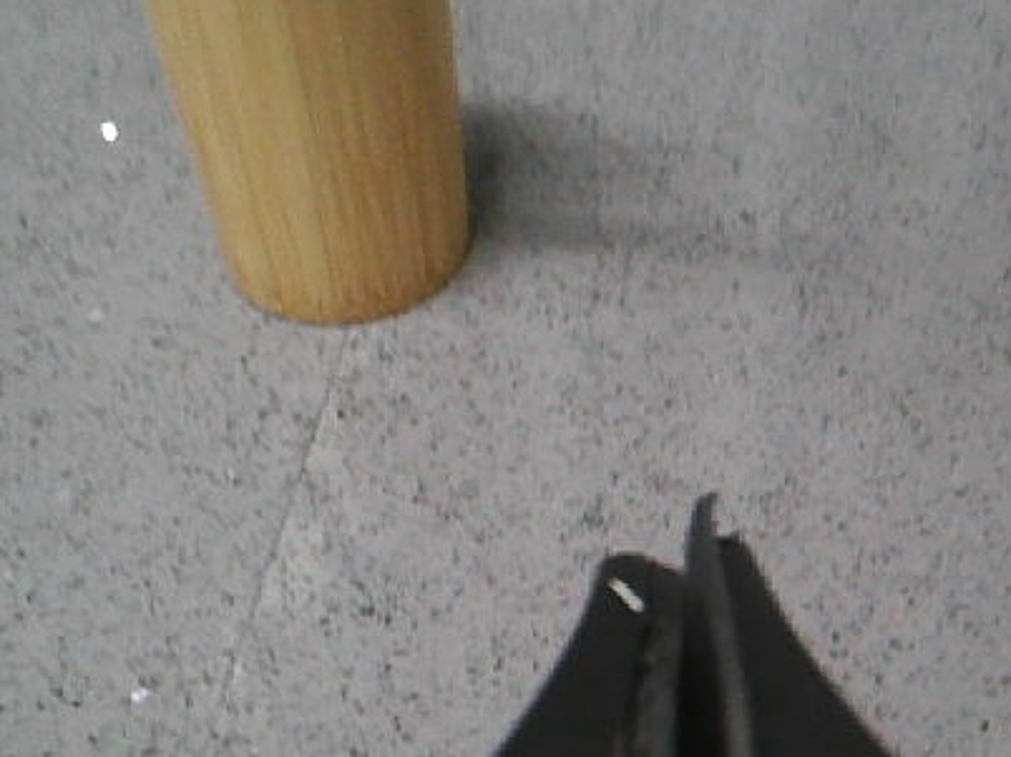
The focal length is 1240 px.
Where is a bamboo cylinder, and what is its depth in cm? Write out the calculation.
Position in the image: (308, 69)
Opposite edges: (176, 104), (448, 23)
Size in pixels = √((448 − 176)² + (104 − 23)²) = 284 px
True size ≈ 7.7 cm
Distance = focal length × true size ÷ size in pixels = 1240 × 7.7 ÷ 284 = 33.6 cm
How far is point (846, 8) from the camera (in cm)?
52.1
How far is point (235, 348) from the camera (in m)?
0.383
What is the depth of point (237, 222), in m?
0.365
